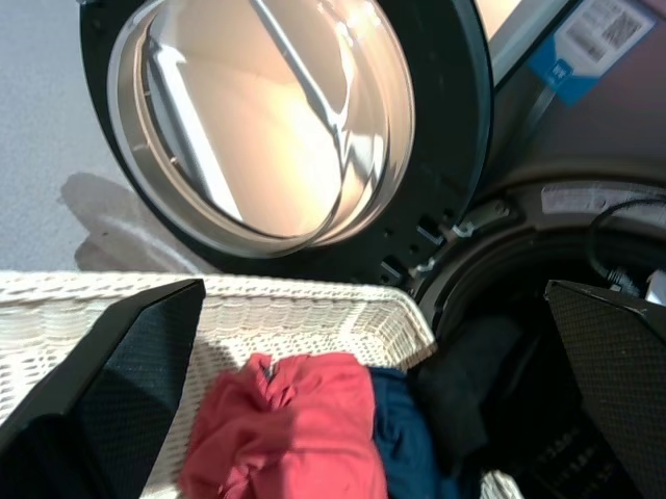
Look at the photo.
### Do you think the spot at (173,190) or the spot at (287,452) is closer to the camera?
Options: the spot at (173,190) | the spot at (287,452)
the spot at (287,452)

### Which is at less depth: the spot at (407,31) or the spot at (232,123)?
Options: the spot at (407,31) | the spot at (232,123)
the spot at (407,31)

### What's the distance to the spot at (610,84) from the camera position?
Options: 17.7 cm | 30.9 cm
30.9 cm

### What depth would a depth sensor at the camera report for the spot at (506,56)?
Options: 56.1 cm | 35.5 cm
35.5 cm

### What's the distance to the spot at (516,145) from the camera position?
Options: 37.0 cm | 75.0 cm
37.0 cm

